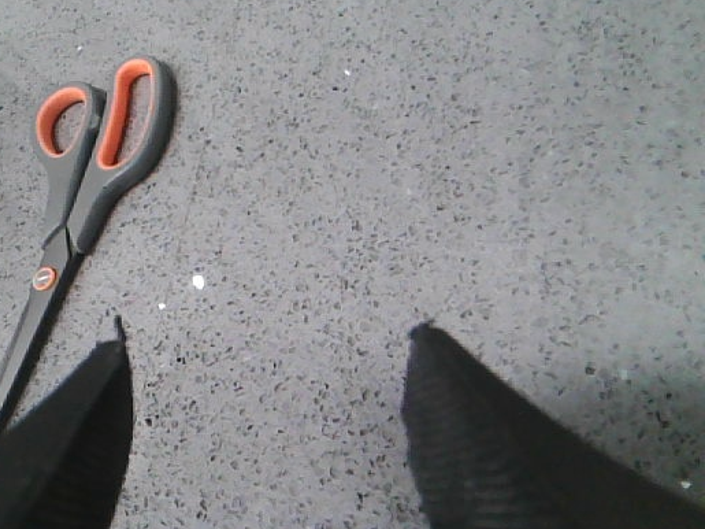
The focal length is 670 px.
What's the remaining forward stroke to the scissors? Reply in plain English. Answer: The along-axis distance from the fingertips to the scissors works out to 19.6 cm.
